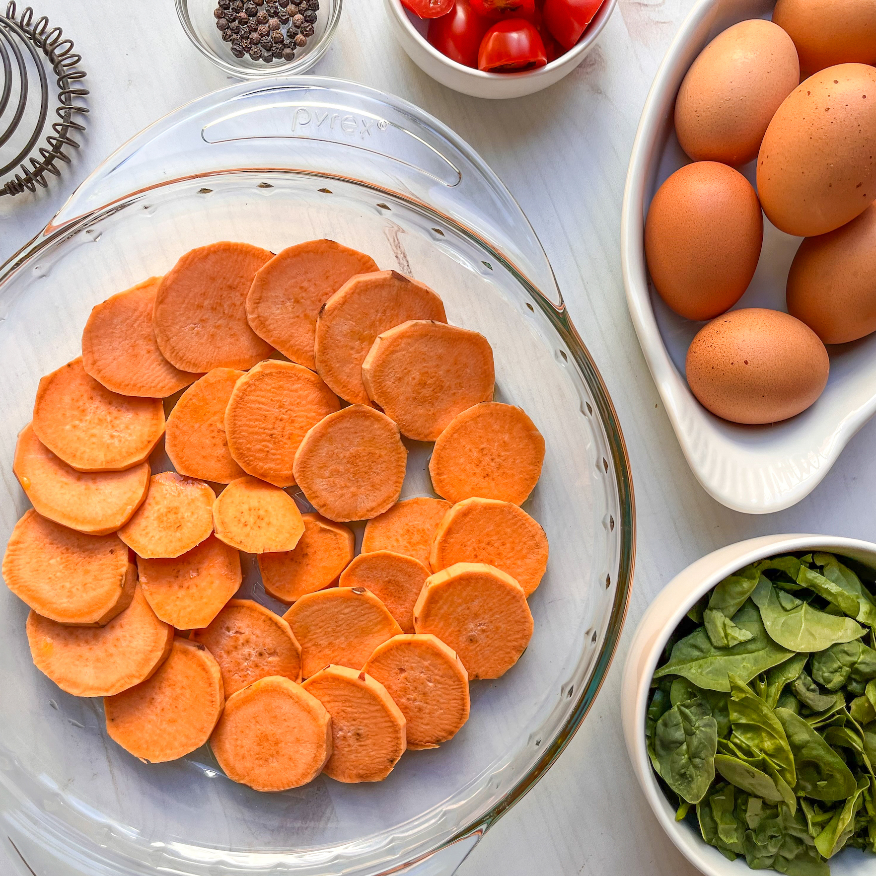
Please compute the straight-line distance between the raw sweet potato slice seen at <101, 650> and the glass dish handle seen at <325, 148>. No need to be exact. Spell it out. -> Seven inches
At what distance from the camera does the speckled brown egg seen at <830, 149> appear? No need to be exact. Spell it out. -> Twelve inches
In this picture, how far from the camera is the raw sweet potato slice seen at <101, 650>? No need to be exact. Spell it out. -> Thirteen inches
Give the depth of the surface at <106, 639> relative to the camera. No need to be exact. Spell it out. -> Thirteen inches
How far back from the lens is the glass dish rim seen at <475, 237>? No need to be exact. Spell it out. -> Thirteen inches
